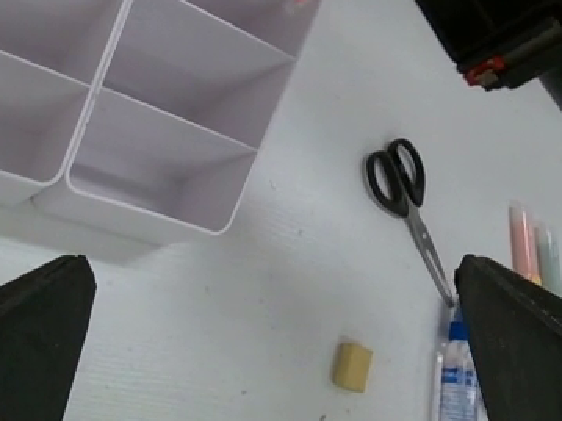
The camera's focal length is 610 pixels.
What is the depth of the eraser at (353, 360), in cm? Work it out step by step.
Physical span ≈ 3.4 cm
Edges: (348, 390), (357, 344)
Span in the image = √((357 - 348)² + (390 - 344)²) = 47 px
Distance = focal length · physical span / span in the image = 610 · 3.4 / 47 = 44.1 cm
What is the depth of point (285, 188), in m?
0.462
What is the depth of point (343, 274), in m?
0.481
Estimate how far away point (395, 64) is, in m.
0.559
